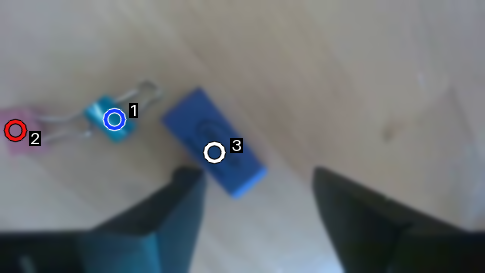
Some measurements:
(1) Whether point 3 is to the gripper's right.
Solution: no
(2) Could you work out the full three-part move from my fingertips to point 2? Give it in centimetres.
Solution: left 8.2 centimetres / up 3.1 centimetres / back 2.4 centimetres
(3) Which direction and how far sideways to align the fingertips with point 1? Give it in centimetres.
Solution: left 5.3 centimetres
